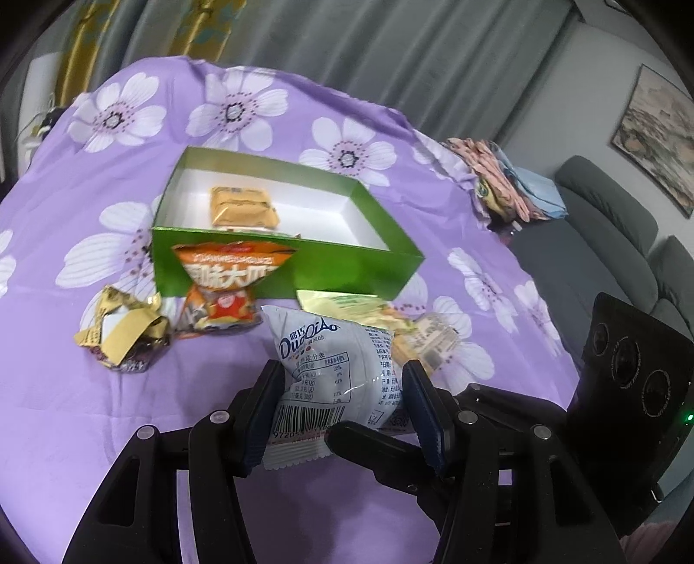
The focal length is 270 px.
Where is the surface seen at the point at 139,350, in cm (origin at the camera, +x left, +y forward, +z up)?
(13.0, 13.1, -3.4)

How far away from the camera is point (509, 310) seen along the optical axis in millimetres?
510

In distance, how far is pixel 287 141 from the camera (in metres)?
0.53

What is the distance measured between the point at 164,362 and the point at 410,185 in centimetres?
65.9

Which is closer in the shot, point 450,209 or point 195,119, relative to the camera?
point 195,119

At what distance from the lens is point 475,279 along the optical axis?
0.51 meters

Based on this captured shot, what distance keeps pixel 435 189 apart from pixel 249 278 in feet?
2.10

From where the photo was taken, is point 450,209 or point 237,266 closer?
point 237,266

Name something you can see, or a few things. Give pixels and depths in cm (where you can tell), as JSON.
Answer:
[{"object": "orange seed bag", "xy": [226, 282], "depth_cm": 15.1}, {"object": "flowered cloth", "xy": [87, 412]}, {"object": "grey sofa", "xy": [607, 243]}, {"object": "green box", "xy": [332, 269], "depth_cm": 24.8}, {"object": "gold wrapper", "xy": [126, 330], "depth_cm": 11.7}]

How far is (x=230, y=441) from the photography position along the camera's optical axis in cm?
6.8

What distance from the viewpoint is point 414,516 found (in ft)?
0.47

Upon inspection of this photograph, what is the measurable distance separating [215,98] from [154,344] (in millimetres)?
528

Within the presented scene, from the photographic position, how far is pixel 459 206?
0.72 m

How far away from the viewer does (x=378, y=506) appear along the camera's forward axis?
143 millimetres

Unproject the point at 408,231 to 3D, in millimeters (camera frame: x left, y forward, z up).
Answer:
(-130, 524, 132)

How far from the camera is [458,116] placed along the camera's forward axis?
41.04 inches

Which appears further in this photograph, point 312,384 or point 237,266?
point 237,266

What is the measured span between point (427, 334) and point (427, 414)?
21.1 centimetres
